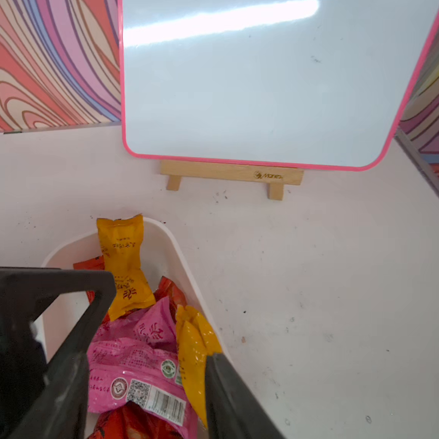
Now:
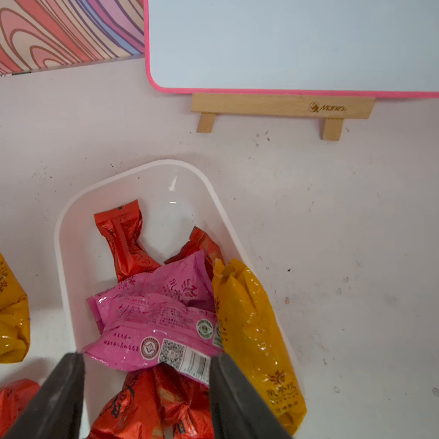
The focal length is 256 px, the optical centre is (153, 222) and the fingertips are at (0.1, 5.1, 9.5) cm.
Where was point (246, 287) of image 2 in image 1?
[198, 329]
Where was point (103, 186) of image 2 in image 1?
[85, 237]
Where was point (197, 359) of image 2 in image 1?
[161, 397]
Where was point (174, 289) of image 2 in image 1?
[143, 333]
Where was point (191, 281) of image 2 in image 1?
[158, 324]
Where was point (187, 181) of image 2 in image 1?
[155, 235]
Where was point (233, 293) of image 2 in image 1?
[189, 335]
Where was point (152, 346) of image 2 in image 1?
[121, 386]
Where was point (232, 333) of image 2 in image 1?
[188, 371]
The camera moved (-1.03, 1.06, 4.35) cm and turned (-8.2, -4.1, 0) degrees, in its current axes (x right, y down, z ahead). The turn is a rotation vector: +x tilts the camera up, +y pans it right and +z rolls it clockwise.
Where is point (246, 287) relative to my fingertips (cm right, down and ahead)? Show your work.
Same point in image 1: (198, 329)
Lens distortion: small
Without the rotation = (198, 329) rotated by (8.2, 4.1, 0) degrees = (215, 289)
Shift in x = 215 - 246 = -31 px
Pixels from centre = 215 - 153 = 62 px
Depth = (focal length * move right - pixels from centre * move ahead) / shift = (256 * (-1.03) - 62 * 4.35) / (-31) = (-263.68 - 269.7) / (-31) = -533.38 / (-31) = 17.2 cm
Right of the camera ≈ 6.3 cm
Down from the camera ≈ 4.0 cm
From the fingertips = (right, down, depth) - fingertips = (6.3, 4.0, 17.2) - (0.1, 5.1, 9.5) = (6.2, -1.1, 7.7) cm
Between the fingers? no
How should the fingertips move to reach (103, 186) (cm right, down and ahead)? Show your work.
Same point in image 1: (85, 237)
Lens distortion: small, but non-square pixels can throw off triangulation
Depth by eye ≈ 27.4 cm
Right of the camera ≈ -5.3 cm
Down from the camera ≈ -3.7 cm
From the fingertips = (right, down, depth) - fingertips = (-5.3, -3.7, 27.4) - (0.1, 5.1, 9.5) = (-5.4, -8.8, 17.9) cm
Between the fingers? no
